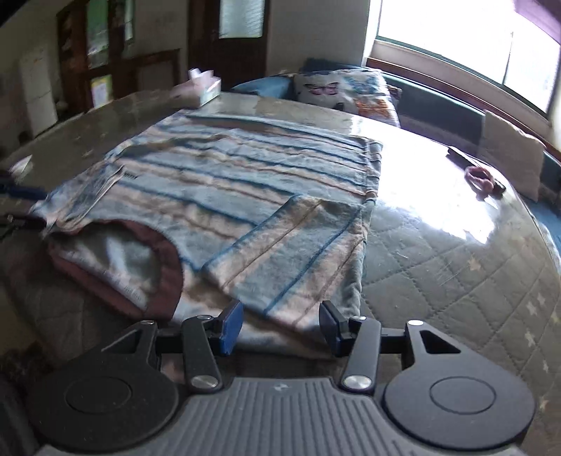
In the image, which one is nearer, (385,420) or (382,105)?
(385,420)

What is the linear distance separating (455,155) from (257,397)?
0.615 meters

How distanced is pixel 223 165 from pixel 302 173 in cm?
10.5

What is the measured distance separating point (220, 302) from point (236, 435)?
14.6 centimetres

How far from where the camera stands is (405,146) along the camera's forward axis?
1.504 ft

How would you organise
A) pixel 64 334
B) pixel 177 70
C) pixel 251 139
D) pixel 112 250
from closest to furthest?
pixel 64 334
pixel 112 250
pixel 251 139
pixel 177 70

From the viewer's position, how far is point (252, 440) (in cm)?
3.9

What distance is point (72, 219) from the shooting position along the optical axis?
222mm

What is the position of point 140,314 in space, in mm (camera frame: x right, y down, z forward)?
(-103, 52, 167)

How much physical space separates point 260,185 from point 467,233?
27.1 cm

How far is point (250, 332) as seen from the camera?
6.47 inches

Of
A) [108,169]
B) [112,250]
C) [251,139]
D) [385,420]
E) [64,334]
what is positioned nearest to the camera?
[385,420]

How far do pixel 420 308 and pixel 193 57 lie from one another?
2.734m

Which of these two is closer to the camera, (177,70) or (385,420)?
(385,420)

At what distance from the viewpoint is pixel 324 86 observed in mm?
1377

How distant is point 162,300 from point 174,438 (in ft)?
0.504

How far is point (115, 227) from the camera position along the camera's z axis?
220mm

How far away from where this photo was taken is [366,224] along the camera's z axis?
0.257 m

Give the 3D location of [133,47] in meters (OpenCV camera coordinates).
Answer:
(-1.601, -2.136, 1.900)

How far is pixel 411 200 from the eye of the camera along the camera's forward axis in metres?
0.311

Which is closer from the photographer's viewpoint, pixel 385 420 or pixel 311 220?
pixel 385 420

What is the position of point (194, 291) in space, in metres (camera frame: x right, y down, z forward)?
(-0.064, 0.036, 0.185)

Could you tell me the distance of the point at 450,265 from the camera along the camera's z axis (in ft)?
0.761
